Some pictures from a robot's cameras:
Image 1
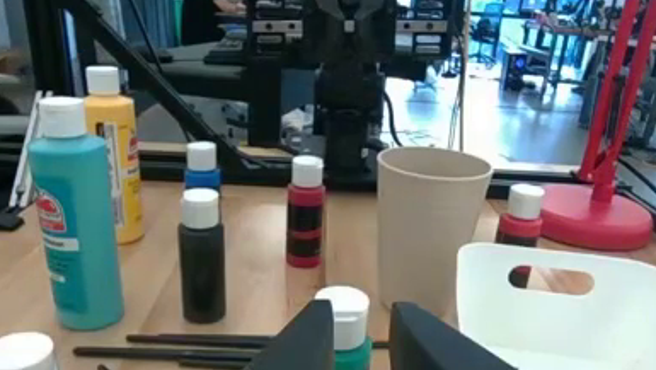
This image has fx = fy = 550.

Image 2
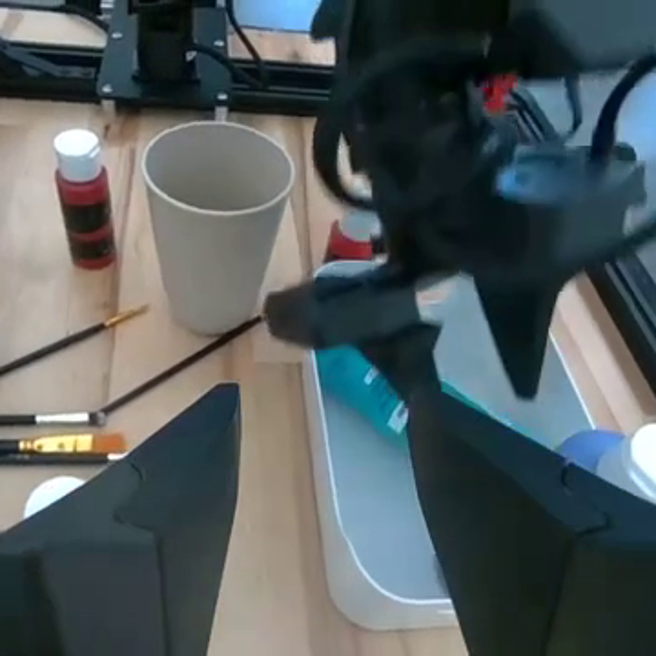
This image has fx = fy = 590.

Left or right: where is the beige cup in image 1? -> right
